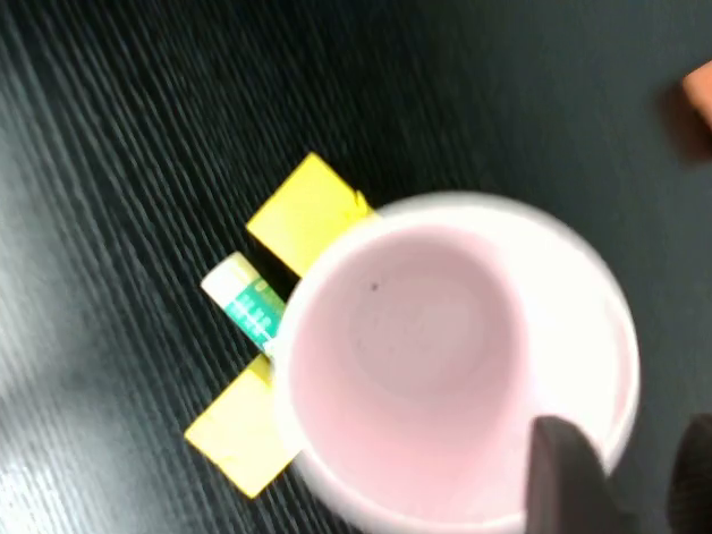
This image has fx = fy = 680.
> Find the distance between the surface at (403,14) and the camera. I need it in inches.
11.1 inches
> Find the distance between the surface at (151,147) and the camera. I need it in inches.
11.3 inches
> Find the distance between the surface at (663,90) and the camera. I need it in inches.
11.2 inches
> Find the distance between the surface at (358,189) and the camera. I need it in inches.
11.3 inches
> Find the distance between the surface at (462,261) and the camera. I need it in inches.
10.7 inches
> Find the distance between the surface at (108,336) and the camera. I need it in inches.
11.5 inches
